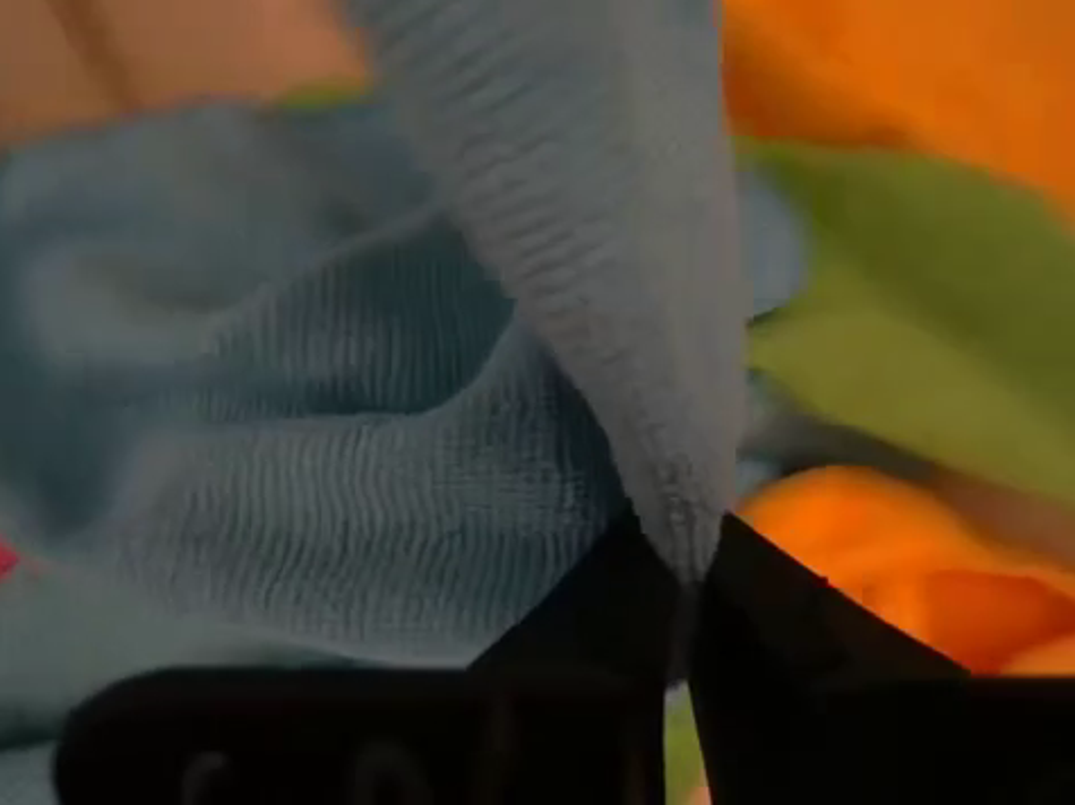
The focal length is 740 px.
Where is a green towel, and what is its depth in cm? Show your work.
Position in the image: (967, 340)
Endpoints: (952, 467), (1051, 212)
Apparent span = √((1051 − 952)² + (467 − 212)²) = 274 px
True span ≈ 7.8 cm
Depth = focal length × true span ÷ apparent span = 740 × 7.8 ÷ 274 = 21.1 cm
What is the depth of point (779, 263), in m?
0.19
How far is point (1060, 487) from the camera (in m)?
0.21
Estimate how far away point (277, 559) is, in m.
0.12
